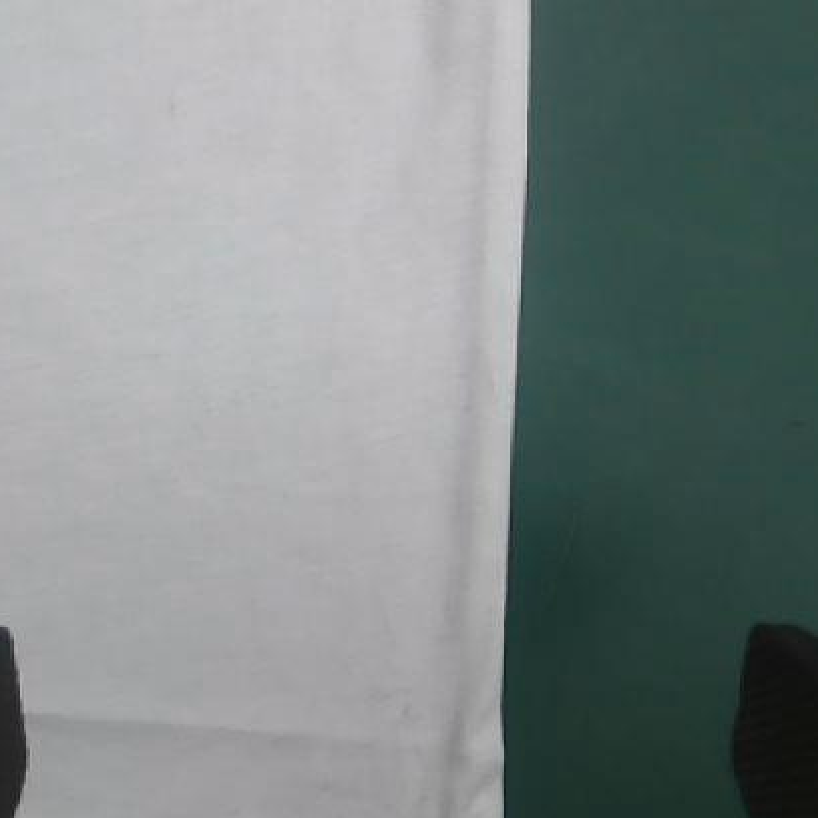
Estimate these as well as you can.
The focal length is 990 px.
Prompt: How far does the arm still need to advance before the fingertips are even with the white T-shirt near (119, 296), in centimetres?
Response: 14.7

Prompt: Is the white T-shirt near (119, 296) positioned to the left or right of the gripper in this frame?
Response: left

